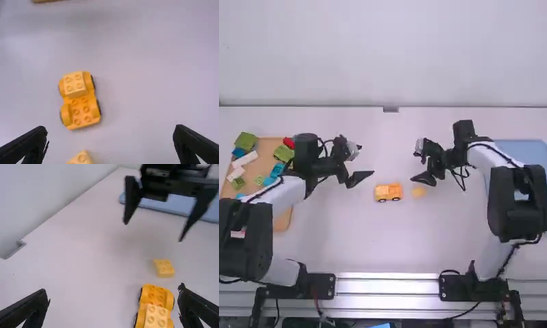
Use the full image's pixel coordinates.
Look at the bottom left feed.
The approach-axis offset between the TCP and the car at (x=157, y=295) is 111 millimeters.
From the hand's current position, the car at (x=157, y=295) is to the right.
